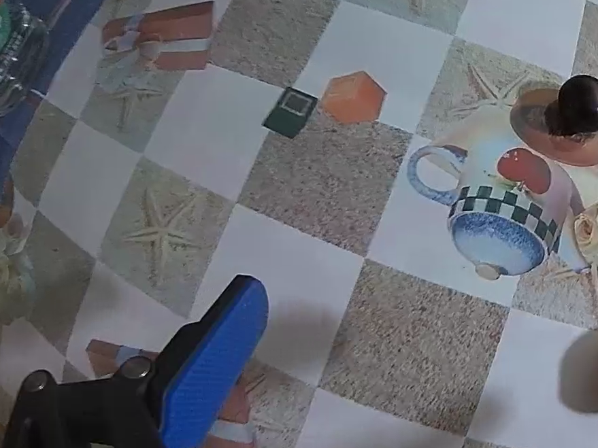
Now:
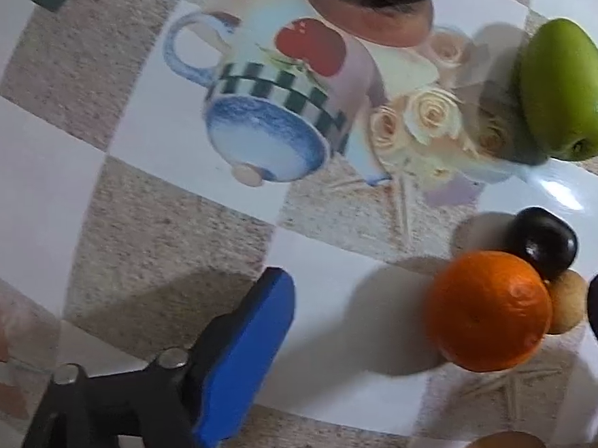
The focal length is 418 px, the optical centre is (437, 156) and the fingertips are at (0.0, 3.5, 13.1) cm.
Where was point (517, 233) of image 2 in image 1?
out of view
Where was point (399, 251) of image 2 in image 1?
[597, 319]
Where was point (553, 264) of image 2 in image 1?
out of view
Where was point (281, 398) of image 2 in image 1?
[506, 436]
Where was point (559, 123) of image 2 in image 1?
out of view
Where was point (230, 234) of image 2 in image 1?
[476, 316]
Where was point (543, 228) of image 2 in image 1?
out of view
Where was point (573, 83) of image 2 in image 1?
out of view
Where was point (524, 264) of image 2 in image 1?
out of view
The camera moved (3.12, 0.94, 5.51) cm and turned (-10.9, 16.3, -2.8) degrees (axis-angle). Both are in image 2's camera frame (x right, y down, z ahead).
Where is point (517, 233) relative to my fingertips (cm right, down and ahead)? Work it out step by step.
Same point in image 1: out of view, so can't triangulate
Depth by eye ≈ 13.9 cm
Right of the camera = (x − centre x) × depth / focal length = (517 − 437) × 13.9 / 418 = 2.7 cm
Down from the camera = (y − centre y) × depth / focal length = (233 − 156) × 13.9 / 418 = 2.6 cm
From the fingertips = (right, down, depth) − fingertips = (2.7, 2.6, 13.9) − (0.0, 3.5, 13.1) = (2.7, -0.9, 0.8) cm
Would closing now pinch that exact spot? maybe
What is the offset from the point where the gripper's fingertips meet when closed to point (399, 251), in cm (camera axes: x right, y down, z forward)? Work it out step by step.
Same point in image 1: (597, 319)
Lens distortion: too large to triangulate
Depth by eye ≈ 14.2 cm
Right of the camera = (x − centre x) × depth / focal length = (399 − 437) × 14.2 / 418 = -1.3 cm
Down from the camera = (y − centre y) × depth / focal length = (251 − 156) × 14.2 / 418 = 3.2 cm
From the fingertips = (right, down, depth) − fingertips = (-1.3, 3.2, 14.2) − (0.0, 3.5, 13.1) = (-1.3, -0.3, 1.1) cm
Would closing now pinch that exact spot? maybe
